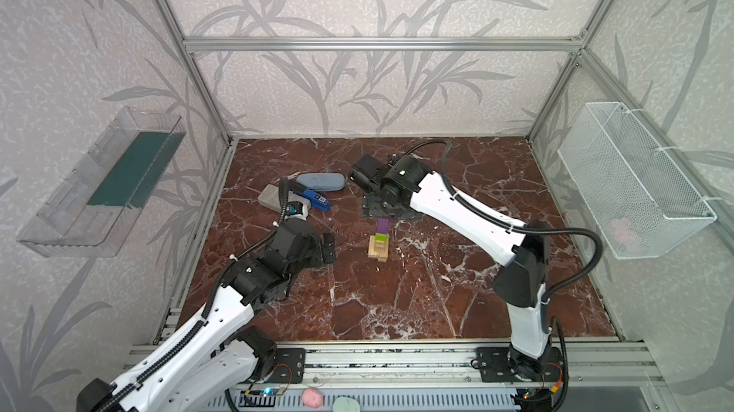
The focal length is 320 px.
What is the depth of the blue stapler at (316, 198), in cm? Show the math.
Real span ≈ 10.3 cm
Edge pixels: (305, 187), (328, 210)
Span in pixels = √((328 - 305)² + (210 - 187)²) = 33 px
Depth = focal length · real span / span in pixels = 320 · 10.3 / 33 = 99.9 cm
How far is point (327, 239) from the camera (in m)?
0.71
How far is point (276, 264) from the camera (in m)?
0.57
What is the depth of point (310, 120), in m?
1.23
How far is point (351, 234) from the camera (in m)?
0.98
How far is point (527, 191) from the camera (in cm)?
108.3
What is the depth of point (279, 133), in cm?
127.8
